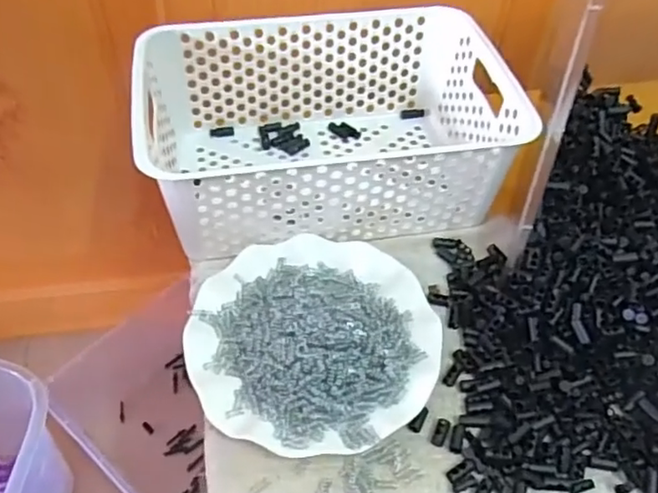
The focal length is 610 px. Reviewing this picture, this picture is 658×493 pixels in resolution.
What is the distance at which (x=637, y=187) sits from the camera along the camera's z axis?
510 mm

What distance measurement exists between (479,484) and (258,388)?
16.0 centimetres

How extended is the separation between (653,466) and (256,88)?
1.514 ft

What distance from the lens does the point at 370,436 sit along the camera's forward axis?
40.1 cm

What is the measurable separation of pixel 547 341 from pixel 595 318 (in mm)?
39

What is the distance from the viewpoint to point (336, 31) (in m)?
0.58

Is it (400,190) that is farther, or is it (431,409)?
(400,190)

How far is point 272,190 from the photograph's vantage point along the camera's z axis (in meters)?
0.46

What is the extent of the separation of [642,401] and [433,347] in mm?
150

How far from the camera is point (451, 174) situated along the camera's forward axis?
0.48 meters

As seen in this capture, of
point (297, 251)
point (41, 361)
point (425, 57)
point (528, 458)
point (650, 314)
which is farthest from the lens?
point (41, 361)

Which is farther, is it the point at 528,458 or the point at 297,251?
the point at 297,251

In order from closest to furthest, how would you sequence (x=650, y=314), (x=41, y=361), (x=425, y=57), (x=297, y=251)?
(x=650, y=314)
(x=297, y=251)
(x=425, y=57)
(x=41, y=361)

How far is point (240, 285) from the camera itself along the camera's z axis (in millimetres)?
486

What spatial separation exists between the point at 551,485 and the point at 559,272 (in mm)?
153

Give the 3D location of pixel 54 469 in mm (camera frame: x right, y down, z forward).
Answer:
(-348, 283, 767)

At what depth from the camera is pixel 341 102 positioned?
635mm

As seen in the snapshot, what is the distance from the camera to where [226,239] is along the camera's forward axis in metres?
0.50

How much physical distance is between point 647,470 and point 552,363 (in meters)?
0.09

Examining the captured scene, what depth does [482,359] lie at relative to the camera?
1.498ft

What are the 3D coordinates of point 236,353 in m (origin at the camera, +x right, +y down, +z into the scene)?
(-0.068, 0.078, 0.442)

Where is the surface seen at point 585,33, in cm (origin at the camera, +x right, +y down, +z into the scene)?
(15.6, -13.0, 37.8)

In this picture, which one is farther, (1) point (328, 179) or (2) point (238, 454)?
(1) point (328, 179)
